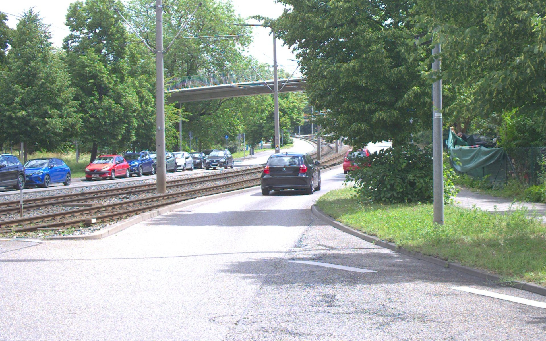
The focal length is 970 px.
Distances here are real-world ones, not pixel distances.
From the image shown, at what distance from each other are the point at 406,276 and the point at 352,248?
3.45 metres

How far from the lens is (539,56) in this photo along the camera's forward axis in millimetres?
12518

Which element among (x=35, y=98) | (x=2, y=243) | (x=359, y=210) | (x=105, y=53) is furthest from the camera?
(x=105, y=53)

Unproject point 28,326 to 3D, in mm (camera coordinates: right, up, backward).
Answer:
(-2135, -1394, -8588)

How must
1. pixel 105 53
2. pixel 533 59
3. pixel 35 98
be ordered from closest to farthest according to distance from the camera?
1. pixel 533 59
2. pixel 35 98
3. pixel 105 53

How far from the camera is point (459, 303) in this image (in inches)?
380

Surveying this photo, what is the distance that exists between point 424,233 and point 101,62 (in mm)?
50799

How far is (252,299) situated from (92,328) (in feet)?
6.65

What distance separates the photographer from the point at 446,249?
1367 cm

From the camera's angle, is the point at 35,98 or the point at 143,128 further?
the point at 143,128

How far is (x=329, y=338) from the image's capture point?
8138 millimetres

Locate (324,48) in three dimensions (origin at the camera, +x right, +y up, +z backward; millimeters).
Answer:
(1275, 2828, -23390)

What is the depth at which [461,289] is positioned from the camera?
35.1 ft

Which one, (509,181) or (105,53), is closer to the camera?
(509,181)

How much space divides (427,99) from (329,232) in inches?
183

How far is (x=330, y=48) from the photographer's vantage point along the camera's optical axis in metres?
22.1

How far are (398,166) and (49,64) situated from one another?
121 ft

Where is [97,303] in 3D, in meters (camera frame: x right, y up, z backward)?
(-1.75, -1.37, -9.81)

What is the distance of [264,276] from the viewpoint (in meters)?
11.7

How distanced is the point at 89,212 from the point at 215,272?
14.7 m

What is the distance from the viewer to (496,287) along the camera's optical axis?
35.6 feet

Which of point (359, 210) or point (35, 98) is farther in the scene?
point (35, 98)

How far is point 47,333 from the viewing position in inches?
321
